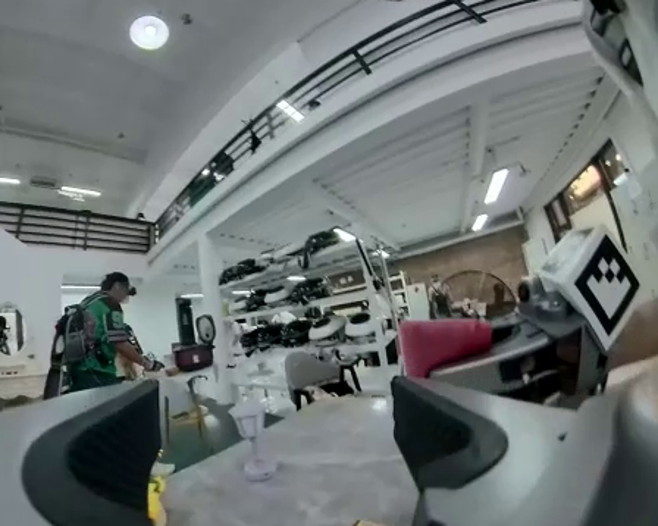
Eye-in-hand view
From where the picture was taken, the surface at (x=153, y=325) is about 4206 millimeters away.
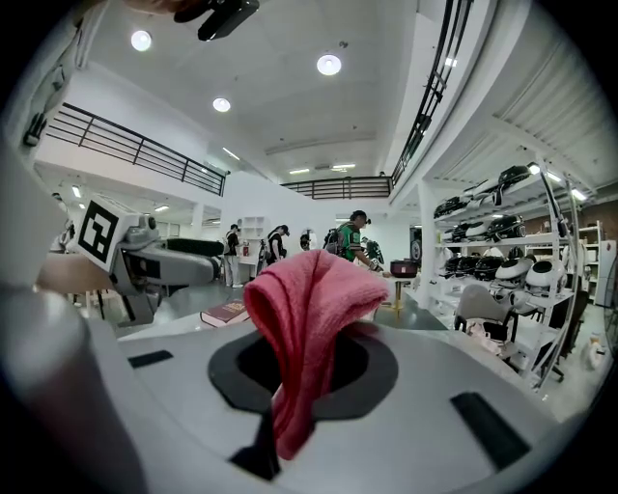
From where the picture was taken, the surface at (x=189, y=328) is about 431 millimeters away.
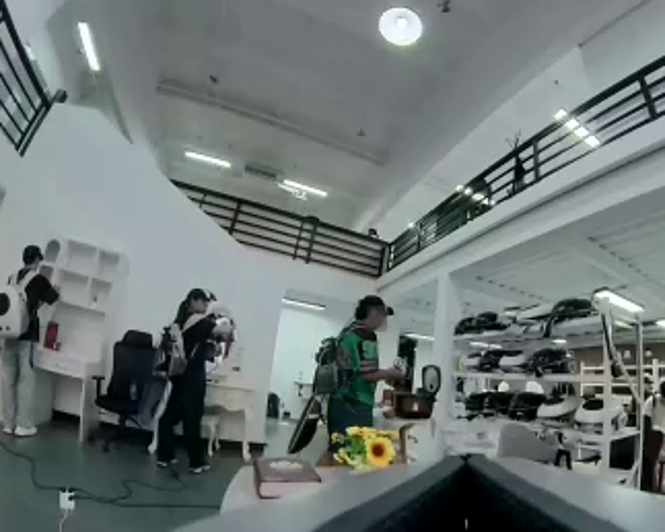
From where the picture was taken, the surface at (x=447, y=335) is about 3322 millimeters away.
